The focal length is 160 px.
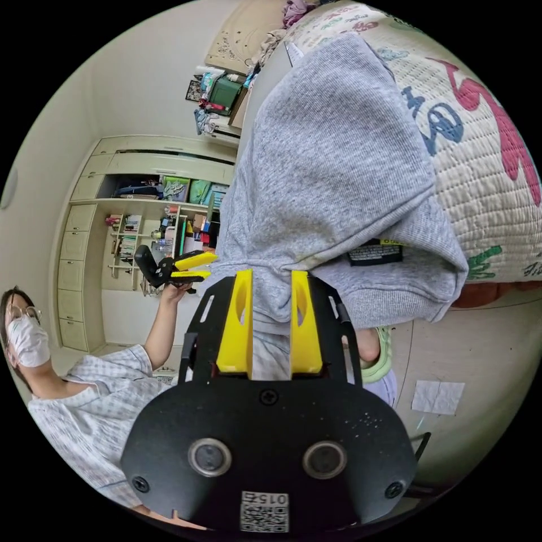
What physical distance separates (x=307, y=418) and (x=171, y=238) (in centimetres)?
271.9

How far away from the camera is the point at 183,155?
2.094m

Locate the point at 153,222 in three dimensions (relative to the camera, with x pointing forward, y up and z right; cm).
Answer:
(243.8, 102.1, -226.3)

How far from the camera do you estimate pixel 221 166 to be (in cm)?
247.2

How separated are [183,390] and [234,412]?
0.83 inches

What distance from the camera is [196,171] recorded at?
2245mm

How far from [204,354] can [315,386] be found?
0.159ft

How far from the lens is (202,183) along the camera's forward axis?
2337 millimetres

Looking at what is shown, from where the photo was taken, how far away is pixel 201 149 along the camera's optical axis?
221.1cm

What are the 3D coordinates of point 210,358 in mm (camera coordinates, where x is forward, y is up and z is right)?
(62, -36, -27)

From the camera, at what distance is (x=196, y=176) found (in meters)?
2.253

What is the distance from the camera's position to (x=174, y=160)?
202.8 cm

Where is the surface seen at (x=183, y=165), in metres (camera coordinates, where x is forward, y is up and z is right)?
(2.116, 1.911, -1.545)

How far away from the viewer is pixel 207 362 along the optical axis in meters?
0.060

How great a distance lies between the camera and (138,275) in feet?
7.686
